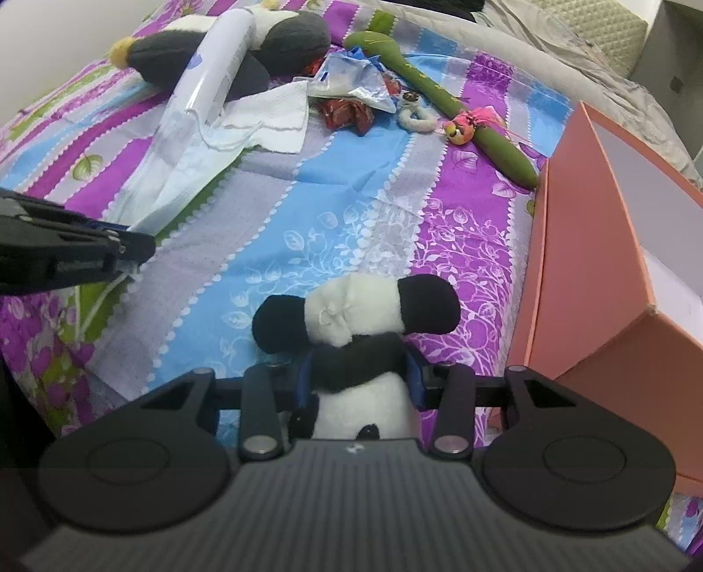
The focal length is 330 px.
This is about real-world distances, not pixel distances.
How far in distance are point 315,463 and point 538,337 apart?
0.501ft

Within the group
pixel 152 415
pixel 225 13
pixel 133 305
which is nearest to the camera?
pixel 152 415

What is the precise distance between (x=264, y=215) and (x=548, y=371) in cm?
21.3

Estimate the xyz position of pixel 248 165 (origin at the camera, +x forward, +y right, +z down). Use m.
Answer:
(0.272, -0.097, -0.098)

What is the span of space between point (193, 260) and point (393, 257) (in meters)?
0.141

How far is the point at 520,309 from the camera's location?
0.207 meters

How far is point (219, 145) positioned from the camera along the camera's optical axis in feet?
0.888

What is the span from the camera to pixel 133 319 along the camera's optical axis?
17.0 centimetres

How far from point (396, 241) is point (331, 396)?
143mm

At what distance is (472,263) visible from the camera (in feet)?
0.760

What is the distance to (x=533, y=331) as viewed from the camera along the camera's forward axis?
0.170m

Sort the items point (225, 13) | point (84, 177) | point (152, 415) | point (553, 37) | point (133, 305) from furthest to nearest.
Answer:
1. point (553, 37)
2. point (225, 13)
3. point (84, 177)
4. point (133, 305)
5. point (152, 415)

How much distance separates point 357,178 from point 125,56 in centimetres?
36.4

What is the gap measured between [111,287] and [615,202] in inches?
12.01

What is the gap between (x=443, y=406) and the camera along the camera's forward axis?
78mm

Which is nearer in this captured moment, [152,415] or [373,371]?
[152,415]

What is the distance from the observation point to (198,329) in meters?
0.174

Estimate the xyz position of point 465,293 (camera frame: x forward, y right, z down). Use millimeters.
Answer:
(205, 72, 13)

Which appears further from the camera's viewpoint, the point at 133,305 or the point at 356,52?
the point at 356,52

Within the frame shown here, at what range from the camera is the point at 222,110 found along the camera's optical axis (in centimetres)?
32.4

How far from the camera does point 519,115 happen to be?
1.415 ft

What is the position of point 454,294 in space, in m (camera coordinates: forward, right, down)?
(0.147, 0.046, 0.009)
